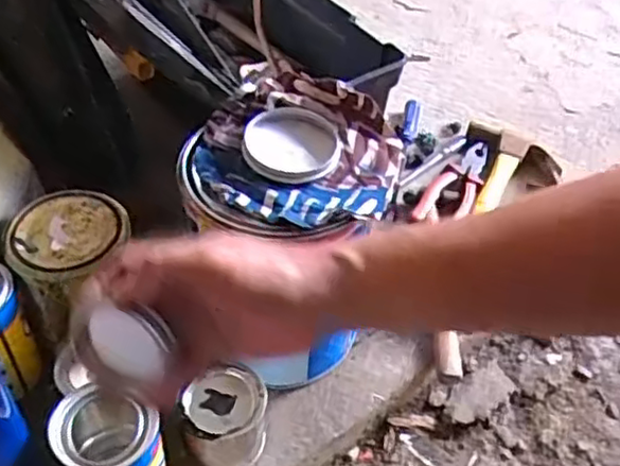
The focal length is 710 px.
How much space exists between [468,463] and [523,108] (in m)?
0.530

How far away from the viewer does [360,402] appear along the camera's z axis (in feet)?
2.208

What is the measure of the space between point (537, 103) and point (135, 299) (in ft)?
2.553

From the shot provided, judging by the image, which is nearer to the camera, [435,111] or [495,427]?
[495,427]

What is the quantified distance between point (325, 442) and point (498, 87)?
2.030ft

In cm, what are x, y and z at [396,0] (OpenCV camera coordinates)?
(14.7, -39.3, 120.5)

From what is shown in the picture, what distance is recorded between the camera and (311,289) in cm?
40.2

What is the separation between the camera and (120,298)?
15.82 inches

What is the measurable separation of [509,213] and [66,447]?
1.093 ft

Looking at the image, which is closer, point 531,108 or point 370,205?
point 370,205

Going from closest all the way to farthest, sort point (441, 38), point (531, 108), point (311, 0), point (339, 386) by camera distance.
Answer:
point (339, 386) → point (311, 0) → point (531, 108) → point (441, 38)

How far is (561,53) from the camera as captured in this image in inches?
43.51

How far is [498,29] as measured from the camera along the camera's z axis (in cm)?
115.6

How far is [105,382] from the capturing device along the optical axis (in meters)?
0.439

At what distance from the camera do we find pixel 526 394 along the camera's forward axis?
0.740 metres

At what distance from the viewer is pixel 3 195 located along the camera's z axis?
0.641 m

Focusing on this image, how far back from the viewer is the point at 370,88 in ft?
2.546

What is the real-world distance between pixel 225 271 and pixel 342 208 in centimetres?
17.5

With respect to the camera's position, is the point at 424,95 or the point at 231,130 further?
the point at 424,95

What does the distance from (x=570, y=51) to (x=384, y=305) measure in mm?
858

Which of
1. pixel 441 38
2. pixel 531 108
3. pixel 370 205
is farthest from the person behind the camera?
pixel 441 38

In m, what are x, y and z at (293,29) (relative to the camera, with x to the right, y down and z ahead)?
(-0.022, -0.270, 0.946)

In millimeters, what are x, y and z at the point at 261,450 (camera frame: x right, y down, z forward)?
(-43, 194, 637)
